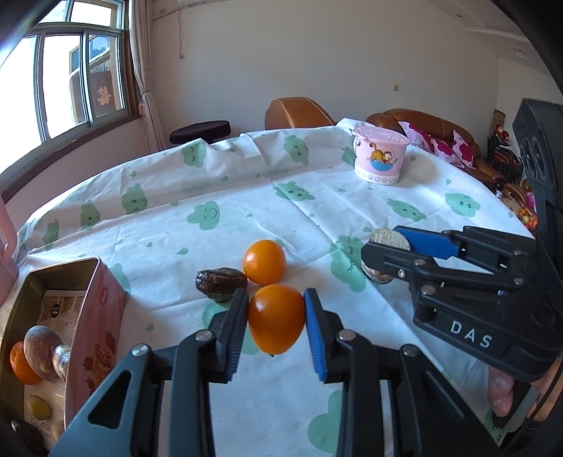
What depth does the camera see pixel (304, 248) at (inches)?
8.3 in
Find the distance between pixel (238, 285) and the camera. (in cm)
15.9 cm
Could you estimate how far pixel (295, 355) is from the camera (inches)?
5.2 in
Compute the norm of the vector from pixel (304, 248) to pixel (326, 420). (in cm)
15.4 cm
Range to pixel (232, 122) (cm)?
209.8 cm
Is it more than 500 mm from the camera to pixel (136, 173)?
no
